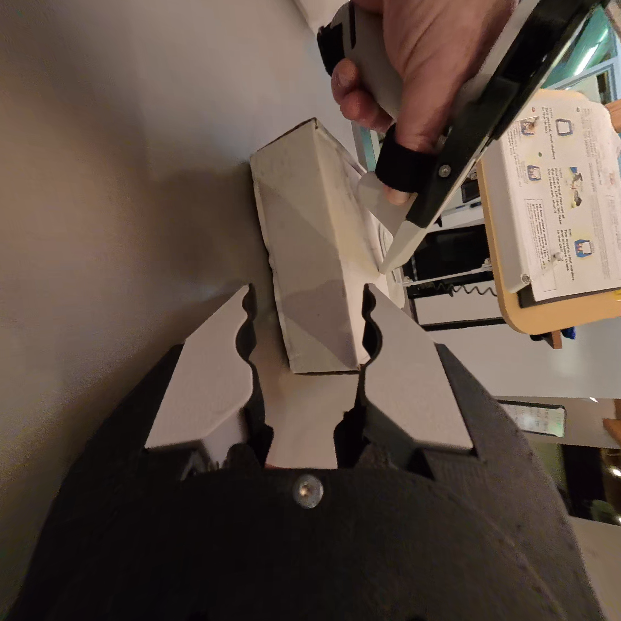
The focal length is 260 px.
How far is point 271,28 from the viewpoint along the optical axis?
0.236 metres

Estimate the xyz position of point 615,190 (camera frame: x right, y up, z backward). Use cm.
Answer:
(46.7, 18.4, -40.0)

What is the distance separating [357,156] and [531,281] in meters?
0.300

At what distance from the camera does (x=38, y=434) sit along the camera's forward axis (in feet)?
0.256

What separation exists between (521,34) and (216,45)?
173mm

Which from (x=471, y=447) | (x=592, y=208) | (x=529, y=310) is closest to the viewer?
(x=471, y=447)

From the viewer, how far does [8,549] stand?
70 mm

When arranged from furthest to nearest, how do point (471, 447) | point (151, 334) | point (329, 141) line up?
point (329, 141), point (151, 334), point (471, 447)

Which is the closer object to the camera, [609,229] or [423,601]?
[423,601]

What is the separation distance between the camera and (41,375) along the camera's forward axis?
0.264ft

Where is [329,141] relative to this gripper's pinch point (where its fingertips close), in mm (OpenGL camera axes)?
(12, 94, -16)

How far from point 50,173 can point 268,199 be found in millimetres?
104

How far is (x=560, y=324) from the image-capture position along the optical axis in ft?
1.187

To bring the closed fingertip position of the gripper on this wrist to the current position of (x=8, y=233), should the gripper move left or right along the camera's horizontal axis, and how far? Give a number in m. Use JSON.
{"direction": "left", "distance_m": 0.092}

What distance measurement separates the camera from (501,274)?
34.3 centimetres

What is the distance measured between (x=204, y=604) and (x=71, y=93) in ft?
0.517

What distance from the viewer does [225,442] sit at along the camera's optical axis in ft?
0.217

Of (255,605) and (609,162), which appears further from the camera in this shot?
(609,162)

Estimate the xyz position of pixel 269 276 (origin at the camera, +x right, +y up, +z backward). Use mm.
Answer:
(-29, 24, -183)

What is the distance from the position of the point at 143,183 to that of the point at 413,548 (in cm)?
15.2

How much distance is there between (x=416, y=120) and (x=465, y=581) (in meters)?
0.160

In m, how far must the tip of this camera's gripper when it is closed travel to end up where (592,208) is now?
0.491

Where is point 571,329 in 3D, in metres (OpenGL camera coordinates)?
(1.484, -0.108, -1.484)

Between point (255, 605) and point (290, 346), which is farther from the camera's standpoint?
point (290, 346)

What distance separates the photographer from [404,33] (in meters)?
0.117

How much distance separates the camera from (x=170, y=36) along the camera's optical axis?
14.2 centimetres

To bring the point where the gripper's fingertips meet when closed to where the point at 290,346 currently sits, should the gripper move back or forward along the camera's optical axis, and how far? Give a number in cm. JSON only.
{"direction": "forward", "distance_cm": 2.3}
